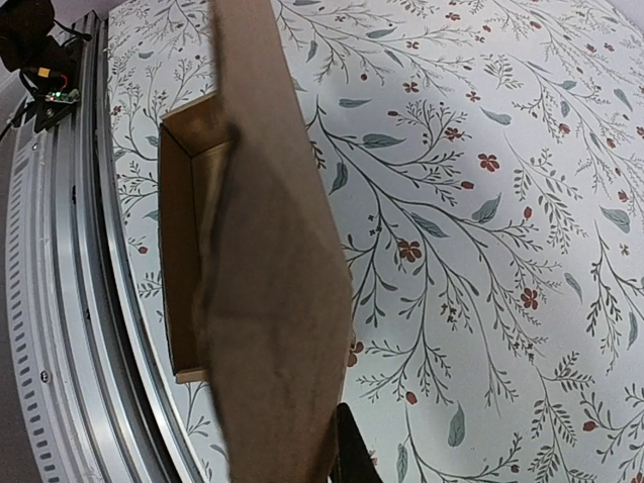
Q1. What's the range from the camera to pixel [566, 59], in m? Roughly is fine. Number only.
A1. 0.27

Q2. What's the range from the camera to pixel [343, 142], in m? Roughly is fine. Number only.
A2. 0.25

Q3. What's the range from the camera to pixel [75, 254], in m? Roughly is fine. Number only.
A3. 0.25

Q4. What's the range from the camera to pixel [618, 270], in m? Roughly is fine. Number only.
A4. 0.19

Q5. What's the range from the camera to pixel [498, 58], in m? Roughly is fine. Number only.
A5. 0.27

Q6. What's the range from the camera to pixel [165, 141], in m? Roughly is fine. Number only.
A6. 0.22

